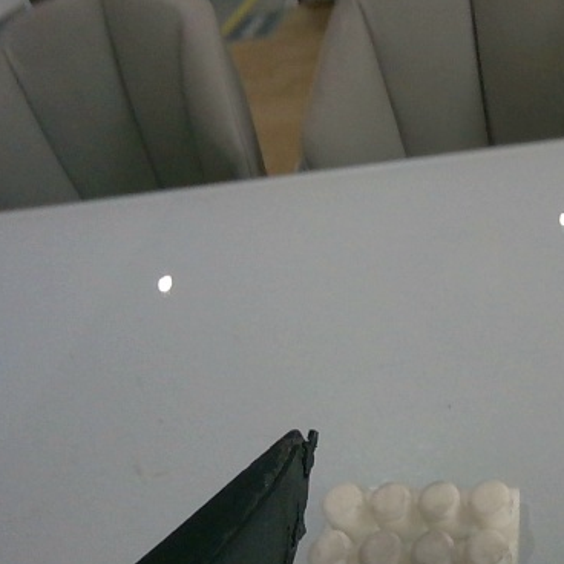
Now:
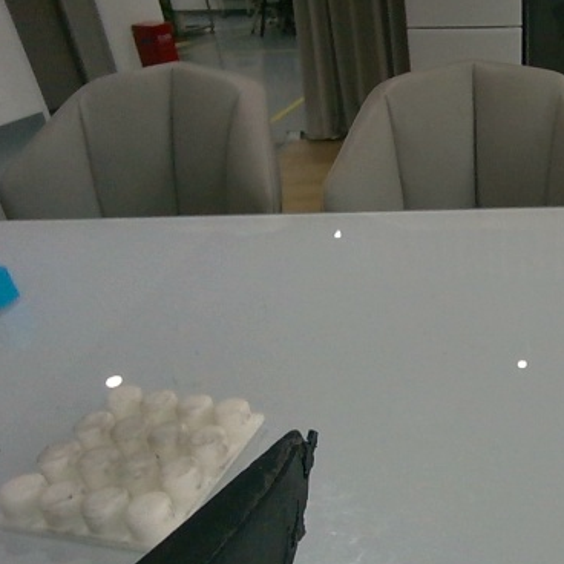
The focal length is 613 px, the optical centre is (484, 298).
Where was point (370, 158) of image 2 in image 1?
[350, 86]
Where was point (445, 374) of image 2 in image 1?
[452, 435]
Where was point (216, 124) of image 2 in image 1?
[166, 60]
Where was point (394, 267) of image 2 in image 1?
[387, 254]
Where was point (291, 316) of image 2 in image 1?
[269, 347]
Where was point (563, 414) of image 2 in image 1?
out of view
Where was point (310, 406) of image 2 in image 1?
hidden
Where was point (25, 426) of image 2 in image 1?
out of view
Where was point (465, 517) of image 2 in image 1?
out of view
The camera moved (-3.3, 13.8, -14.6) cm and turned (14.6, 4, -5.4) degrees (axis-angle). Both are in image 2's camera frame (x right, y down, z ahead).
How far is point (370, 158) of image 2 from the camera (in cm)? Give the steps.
In image 1: (350, 86)
Lens distortion: small
Without the rotation = (350, 86) rotated by (-14.6, -4, 5.4) degrees = (326, 235)
Shift in y = 235 - 158 = 77 px
Pixels from centre = 235 - 298 = -63 px
Depth = (focal length * move down - pixels from centre * move ahead) / shift = (613 * 13.8 - (-63) * (-14.6)) / 77 = (8459.4 - 919.8) / 77 = 7539.6 / 77 = 97.9 cm
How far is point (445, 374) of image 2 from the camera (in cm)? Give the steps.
In image 1: (452, 435)
Lens distortion: small
Without the rotation = (452, 435) rotated by (-14.6, -4, 5.4) degrees = (381, 608)
Shift in y = 608 - 374 = 234 px
Pixels from centre = 608 - 298 = 310 px
Depth = (focal length * move down - pixels from centre * move ahead) / shift = (613 * 13.8 - 310 * (-14.6)) / 234 = (8459.4 - (-4526)) / 234 = 12985.4 / 234 = 55.5 cm
